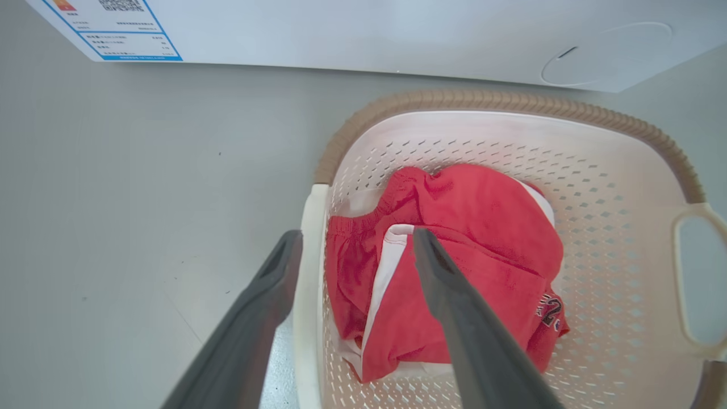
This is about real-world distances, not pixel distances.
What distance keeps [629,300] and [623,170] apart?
0.12 meters

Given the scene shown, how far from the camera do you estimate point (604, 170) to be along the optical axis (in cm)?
23.4

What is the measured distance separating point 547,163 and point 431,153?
0.11 m

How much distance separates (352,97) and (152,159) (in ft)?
0.66

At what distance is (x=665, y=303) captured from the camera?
0.21 meters

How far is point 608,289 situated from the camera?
0.836ft

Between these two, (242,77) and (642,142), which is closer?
(642,142)

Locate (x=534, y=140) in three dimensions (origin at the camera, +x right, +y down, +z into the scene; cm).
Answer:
(13.7, -4.6, 21.4)

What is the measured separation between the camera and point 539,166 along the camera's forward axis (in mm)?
245

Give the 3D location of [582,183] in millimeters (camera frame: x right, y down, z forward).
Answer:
(208, -14, 251)

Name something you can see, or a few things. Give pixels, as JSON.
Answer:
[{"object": "handle bar", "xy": [306, 296]}, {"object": "blue-edged sticker", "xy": [114, 28]}]

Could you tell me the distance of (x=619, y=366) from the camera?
0.23 m

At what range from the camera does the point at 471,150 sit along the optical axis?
0.724 feet

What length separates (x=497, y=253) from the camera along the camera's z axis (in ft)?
0.74

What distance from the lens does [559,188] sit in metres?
0.27

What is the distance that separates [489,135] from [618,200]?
5.82 inches
